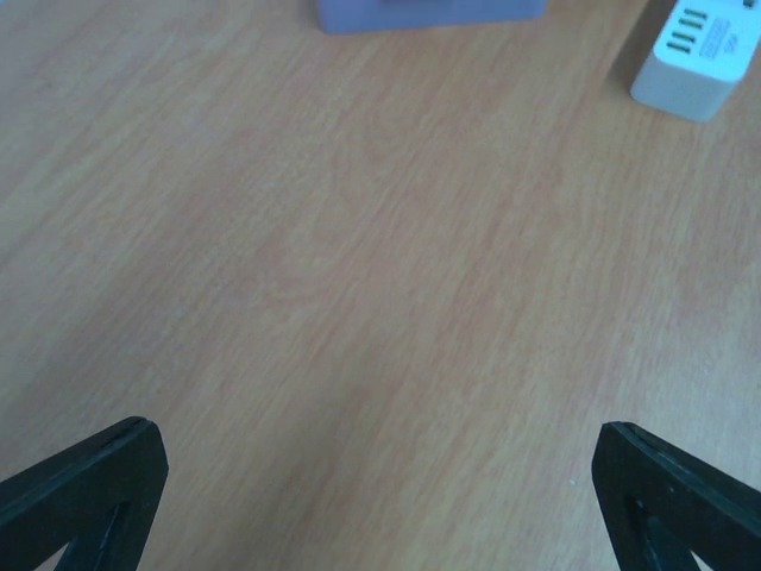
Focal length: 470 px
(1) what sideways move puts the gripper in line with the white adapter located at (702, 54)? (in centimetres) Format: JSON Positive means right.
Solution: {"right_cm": 17.8}
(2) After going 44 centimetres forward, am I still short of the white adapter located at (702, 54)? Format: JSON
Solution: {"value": false}
